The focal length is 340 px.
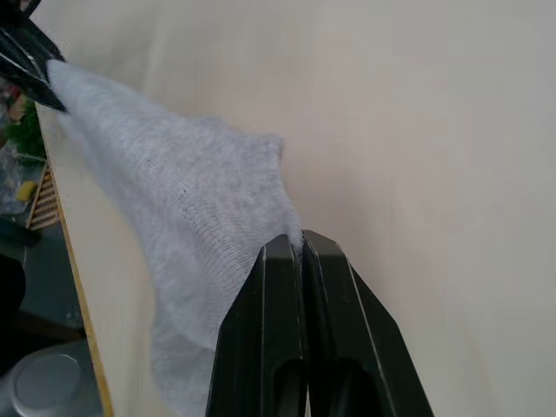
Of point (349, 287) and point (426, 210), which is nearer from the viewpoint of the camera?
point (349, 287)

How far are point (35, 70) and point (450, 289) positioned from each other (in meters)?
0.21

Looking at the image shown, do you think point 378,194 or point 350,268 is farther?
point 378,194

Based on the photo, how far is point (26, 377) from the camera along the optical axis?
12.21 inches

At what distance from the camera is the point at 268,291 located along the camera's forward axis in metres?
0.07

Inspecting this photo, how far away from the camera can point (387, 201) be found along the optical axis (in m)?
0.15

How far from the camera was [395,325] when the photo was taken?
0.06 metres

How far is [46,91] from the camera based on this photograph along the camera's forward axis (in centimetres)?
17.0

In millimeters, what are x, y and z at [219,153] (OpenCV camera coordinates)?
(-23, -20, 131)

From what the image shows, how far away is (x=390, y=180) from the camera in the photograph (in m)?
0.15

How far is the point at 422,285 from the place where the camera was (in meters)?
0.13

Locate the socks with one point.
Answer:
[175,218]

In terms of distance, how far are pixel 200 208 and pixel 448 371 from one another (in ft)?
0.32

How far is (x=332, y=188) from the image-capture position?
0.495 feet

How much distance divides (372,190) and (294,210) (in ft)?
0.20

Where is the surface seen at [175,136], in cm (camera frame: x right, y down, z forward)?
(-4.0, -2.7, 13.3)

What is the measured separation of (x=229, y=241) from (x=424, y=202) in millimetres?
86
